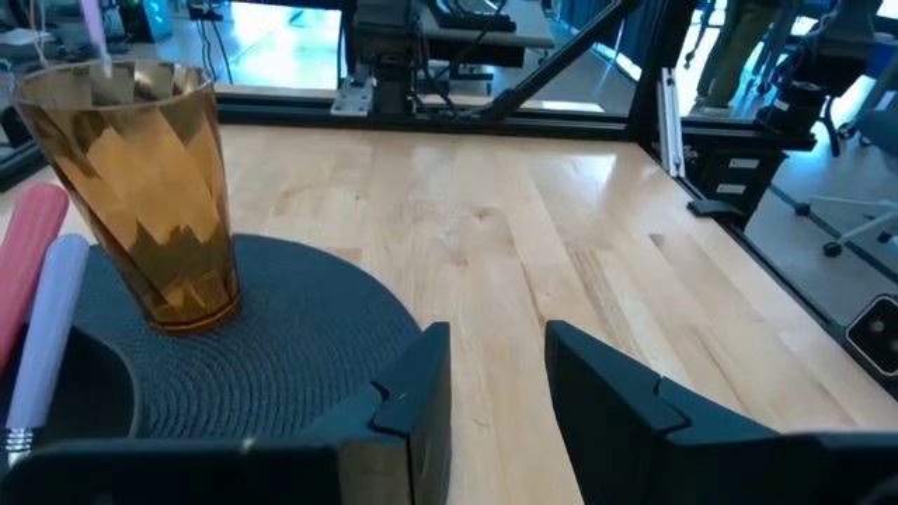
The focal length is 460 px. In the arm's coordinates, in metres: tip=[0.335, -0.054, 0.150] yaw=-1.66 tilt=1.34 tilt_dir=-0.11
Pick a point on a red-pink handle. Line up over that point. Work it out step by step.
Red-pink handle: at (42, 205)
Spot straight below the gripper: below the picture
Offset right in the picture ≈ -0.202 m
Offset up in the picture ≈ 0.110 m
Picture right, in the arm's axes = (cos(yaw), sin(yaw)) = (cos(-1.66), sin(-1.66)) = (-0.089, -0.996)
Picture up, in the arm's axes = (-sin(yaw), cos(yaw)) = (0.996, -0.089)
Move = offset right × picture right + offset up × picture up = -0.202 × (-0.089, -0.996) + 0.110 × (0.996, -0.089) = (0.128, 0.191) m
Goal = tip + move = (0.335, -0.054) + (0.128, 0.191) = (0.463, 0.137) m
Length of the move = √(0.128² + 0.191²) = 0.230 m
Lined up before the move (within 0.02 m)? 0.230 ≥ 0.02, so no
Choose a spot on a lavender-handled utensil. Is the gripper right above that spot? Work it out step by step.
Lavender-handled utensil: at (66, 253)
Spot straight below the gripper: below the picture
Offset right in the picture ≈ -0.183 m
Offset up in the picture ≈ 0.092 m
Picture right, in the arm's axes = (cos(yaw), sin(yaw)) = (cos(-1.66), sin(-1.66)) = (-0.089, -0.996)
Picture up, in the arm's axes = (-sin(yaw), cos(yaw)) = (0.996, -0.089)
Move = offset right × picture right + offset up × picture up = -0.183 × (-0.089, -0.996) + 0.092 × (0.996, -0.089) = (0.108, 0.174) m
Goal = tip + move = (0.335, -0.054) + (0.108, 0.174) = (0.443, 0.120) m
Length of the move = √(0.108² + 0.174²) = 0.205 m
Lined up (within 0.02 m)? 0.205 ≥ 0.02, so no
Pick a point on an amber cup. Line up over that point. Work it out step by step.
Amber cup: at (122, 126)
Spot straight below the gripper: below the picture
Offset right in the picture ≈ -0.170 m
Offset up in the picture ≈ 0.135 m
Picture right, in the arm's axes = (cos(yaw), sin(yaw)) = (cos(-1.66), sin(-1.66)) = (-0.089, -0.996)
Picture up, in the arm's axes = (-sin(yaw), cos(yaw)) = (0.996, -0.089)
Move = offset right × picture right + offset up × picture up = -0.170 × (-0.089, -0.996) + 0.135 × (0.996, -0.089) = (0.150, 0.157) m
Goal = tip + move = (0.335, -0.054) + (0.150, 0.157) = (0.485, 0.103) m
Length of the move = √(0.150² + 0.157²) = 0.217 m
Lined up before the move (within 0.02 m)? 0.217 ≥ 0.02, so no
